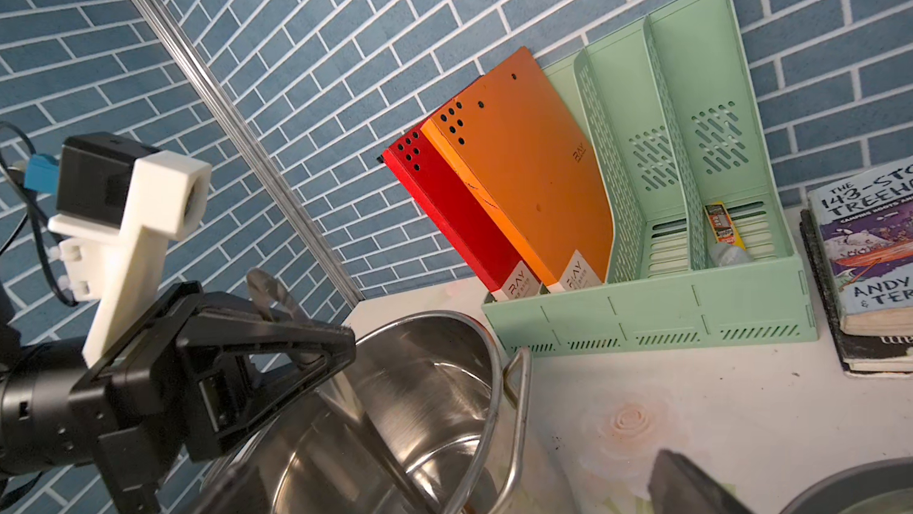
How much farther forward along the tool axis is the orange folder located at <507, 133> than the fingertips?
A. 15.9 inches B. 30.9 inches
A. 15.9 inches
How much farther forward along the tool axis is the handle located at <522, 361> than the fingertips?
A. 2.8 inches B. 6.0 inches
B. 6.0 inches
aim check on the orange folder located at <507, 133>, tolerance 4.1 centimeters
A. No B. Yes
A. No
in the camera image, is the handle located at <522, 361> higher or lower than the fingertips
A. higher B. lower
A. higher
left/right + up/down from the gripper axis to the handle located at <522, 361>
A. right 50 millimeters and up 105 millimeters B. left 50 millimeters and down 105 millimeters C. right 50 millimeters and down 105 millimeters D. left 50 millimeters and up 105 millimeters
C. right 50 millimeters and down 105 millimeters
